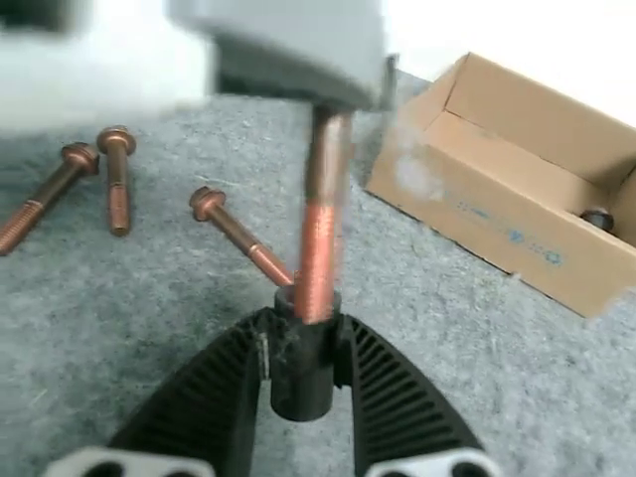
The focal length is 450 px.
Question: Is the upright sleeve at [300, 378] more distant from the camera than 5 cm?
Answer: yep

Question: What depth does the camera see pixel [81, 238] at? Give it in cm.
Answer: 21.9

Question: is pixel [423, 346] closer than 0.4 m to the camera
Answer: yep

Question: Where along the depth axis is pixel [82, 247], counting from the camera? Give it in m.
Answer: 0.216

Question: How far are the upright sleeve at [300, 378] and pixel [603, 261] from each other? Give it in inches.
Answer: 7.4

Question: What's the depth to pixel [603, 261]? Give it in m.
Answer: 0.228

